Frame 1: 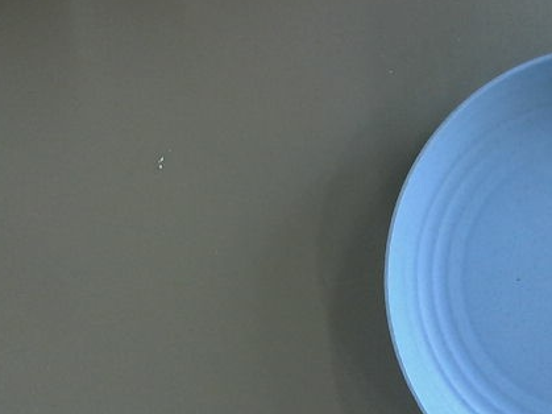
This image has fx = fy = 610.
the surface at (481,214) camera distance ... 12 inches.
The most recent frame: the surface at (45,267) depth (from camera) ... 12 inches.
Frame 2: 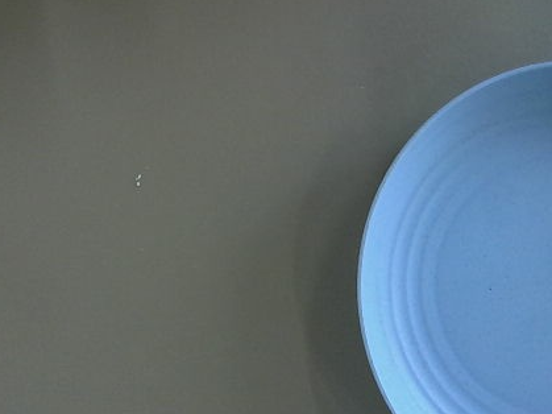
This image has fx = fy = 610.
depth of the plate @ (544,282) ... 12 inches.
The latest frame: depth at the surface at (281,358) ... 12 inches.
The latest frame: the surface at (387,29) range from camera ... 13 inches.
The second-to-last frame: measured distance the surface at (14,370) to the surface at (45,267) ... 2 inches.
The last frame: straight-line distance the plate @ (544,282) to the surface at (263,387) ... 6 inches.
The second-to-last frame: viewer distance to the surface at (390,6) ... 13 inches.
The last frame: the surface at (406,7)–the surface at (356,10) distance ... 1 inch.
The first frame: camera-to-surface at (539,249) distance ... 12 inches.
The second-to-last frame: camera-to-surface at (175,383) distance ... 12 inches.
